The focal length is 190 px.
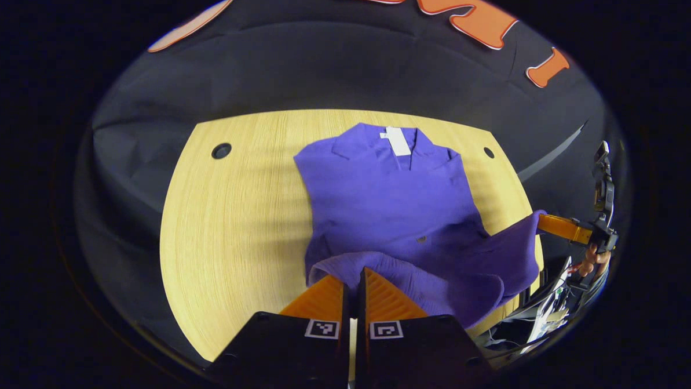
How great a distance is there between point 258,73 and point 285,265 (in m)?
0.460

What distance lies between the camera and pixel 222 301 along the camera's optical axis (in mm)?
244

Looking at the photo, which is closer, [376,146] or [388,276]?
[388,276]

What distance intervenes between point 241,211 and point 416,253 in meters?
0.366

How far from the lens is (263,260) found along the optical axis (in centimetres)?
30.4

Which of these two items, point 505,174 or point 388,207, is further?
point 505,174

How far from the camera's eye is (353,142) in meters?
0.458

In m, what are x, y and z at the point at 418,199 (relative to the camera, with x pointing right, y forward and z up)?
(0.161, 0.386, -0.012)

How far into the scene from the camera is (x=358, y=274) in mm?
131

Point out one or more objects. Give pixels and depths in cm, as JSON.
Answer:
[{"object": "table", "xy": [237, 217], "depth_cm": 33.3}, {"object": "purple garment", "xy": [397, 211], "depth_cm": 36.6}]

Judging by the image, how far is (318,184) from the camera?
0.388m

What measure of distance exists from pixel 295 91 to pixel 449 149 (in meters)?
0.468

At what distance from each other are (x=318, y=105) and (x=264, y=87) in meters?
0.161

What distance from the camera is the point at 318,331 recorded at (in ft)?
0.193

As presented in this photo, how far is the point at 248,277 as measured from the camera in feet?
0.927

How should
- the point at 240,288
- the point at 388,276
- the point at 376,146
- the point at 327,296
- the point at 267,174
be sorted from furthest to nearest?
the point at 376,146 > the point at 267,174 > the point at 240,288 > the point at 388,276 > the point at 327,296

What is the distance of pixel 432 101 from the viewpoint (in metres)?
0.445

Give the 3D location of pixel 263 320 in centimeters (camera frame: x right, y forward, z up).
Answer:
(-4.0, 6.2, -6.7)
